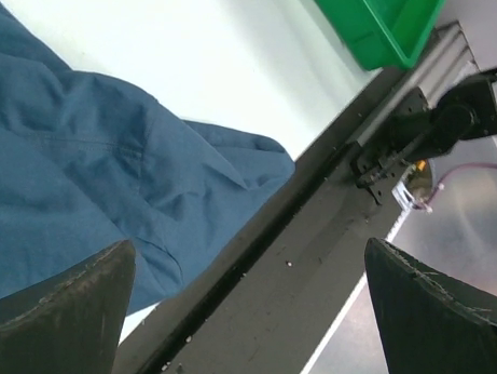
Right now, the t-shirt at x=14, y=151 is 7 in from the gripper tips.
